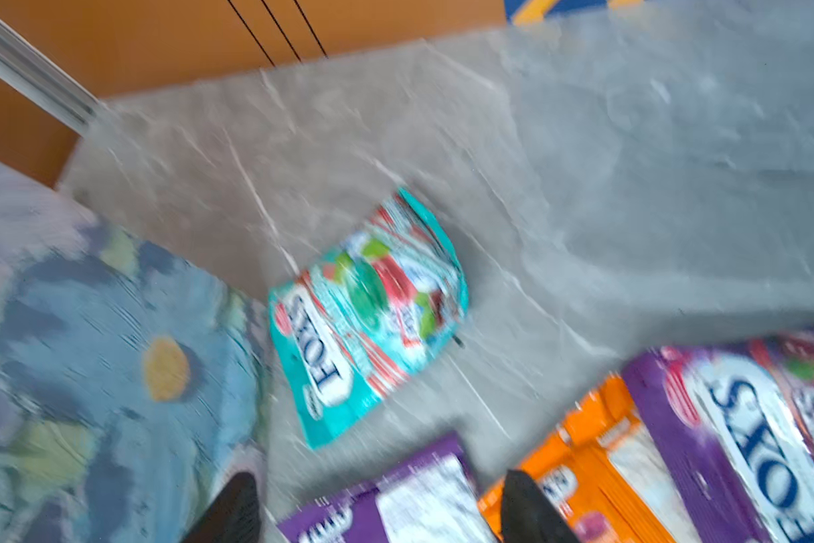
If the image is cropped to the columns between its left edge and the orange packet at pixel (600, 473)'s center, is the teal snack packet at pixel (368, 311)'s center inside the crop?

yes

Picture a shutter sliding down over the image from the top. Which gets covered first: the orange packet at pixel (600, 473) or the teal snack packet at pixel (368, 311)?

the teal snack packet

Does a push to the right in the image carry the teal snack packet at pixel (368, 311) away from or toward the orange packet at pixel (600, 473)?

toward

